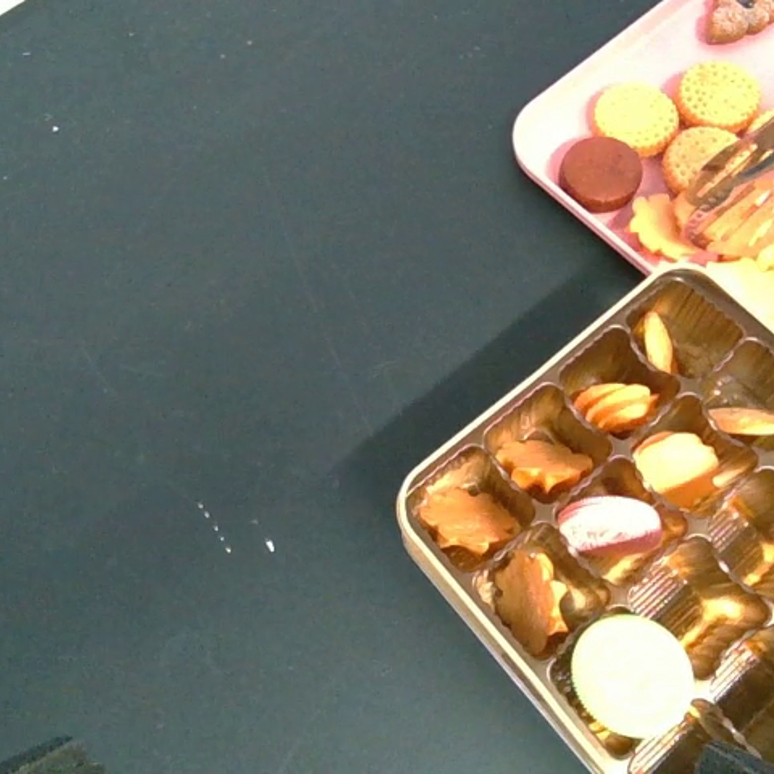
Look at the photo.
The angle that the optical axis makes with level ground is 69 deg.
